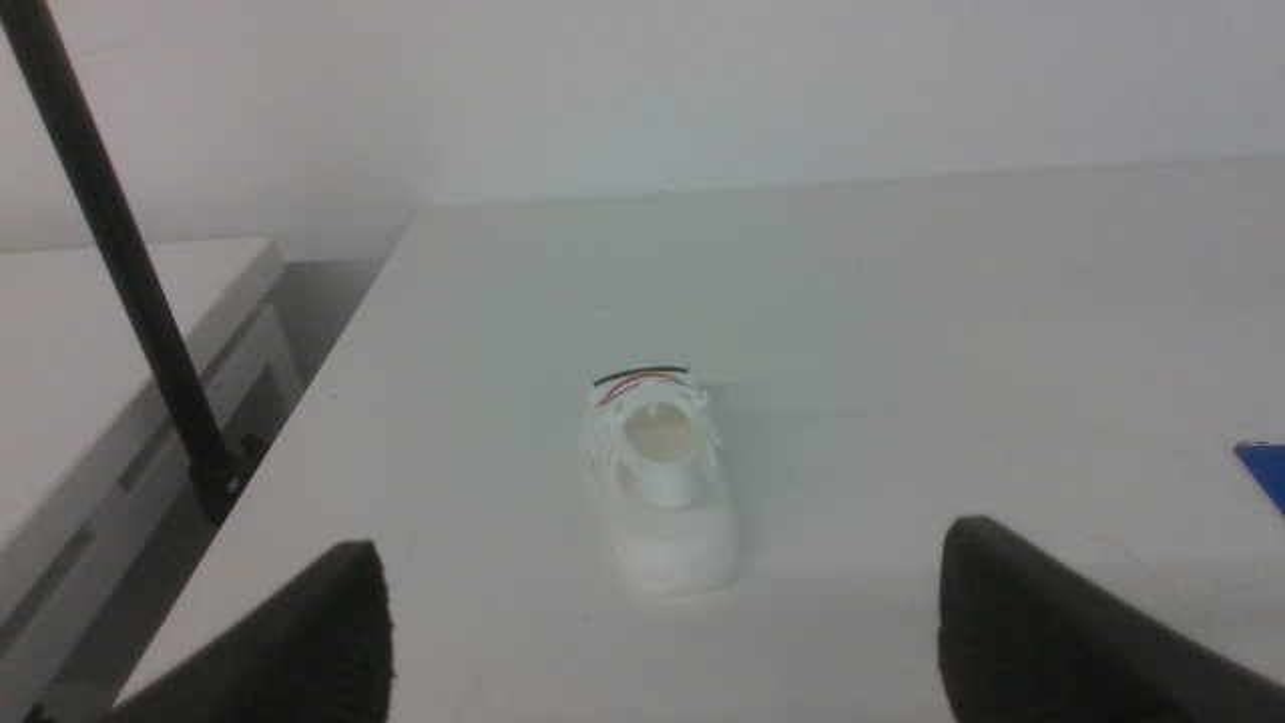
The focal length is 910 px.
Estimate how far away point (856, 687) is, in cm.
28.6
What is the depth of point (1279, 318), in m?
0.44
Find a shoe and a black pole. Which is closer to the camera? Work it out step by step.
Shoe: pixel (661, 483), depth: about 32.2 cm
Black pole: pixel (131, 284), depth: about 43.2 cm
Depths: 32.2 < 43.2
Closer: shoe
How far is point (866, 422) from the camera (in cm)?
40.3
